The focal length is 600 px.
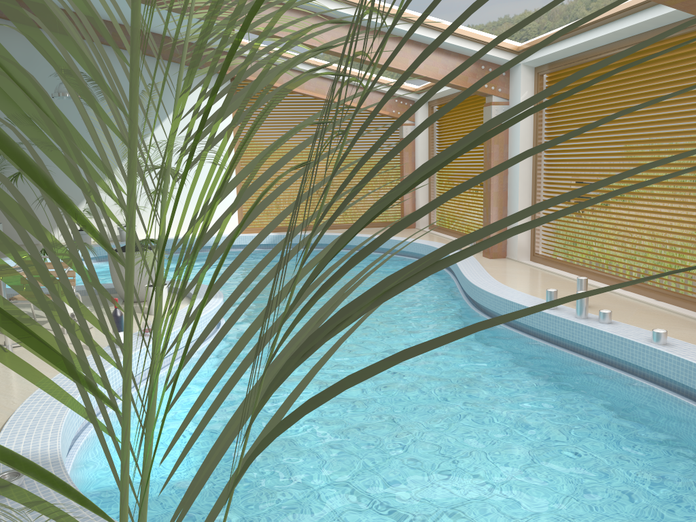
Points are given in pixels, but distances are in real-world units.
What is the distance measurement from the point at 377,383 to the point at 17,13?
16.8ft

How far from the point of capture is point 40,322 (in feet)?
21.6

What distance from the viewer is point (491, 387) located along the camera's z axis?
5.06 meters

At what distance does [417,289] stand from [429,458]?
17.2ft

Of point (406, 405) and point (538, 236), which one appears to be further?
point (538, 236)

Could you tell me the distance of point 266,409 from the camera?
4.72 metres

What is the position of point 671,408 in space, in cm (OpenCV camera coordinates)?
(244, 111, 453)

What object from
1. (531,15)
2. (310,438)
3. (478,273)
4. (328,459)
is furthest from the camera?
(478,273)

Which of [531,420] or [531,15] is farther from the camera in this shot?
[531,420]

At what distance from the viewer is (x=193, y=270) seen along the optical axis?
11.1 metres

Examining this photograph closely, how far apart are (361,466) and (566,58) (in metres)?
6.83

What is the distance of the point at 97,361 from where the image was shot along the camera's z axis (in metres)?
0.70

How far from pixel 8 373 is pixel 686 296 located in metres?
6.59

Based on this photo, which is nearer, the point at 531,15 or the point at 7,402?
the point at 531,15

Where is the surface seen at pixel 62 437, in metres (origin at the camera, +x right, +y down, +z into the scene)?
(-1.73, 1.07, 3.65)

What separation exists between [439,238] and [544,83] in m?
4.28

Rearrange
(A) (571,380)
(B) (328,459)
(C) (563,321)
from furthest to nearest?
1. (C) (563,321)
2. (A) (571,380)
3. (B) (328,459)

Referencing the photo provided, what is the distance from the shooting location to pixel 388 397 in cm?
490

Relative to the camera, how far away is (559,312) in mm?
6121

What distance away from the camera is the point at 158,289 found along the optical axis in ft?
2.34

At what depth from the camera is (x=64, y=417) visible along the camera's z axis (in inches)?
151

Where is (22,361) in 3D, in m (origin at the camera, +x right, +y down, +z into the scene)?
(-0.16, 0.05, 0.30)

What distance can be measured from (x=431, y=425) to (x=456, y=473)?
0.68 metres
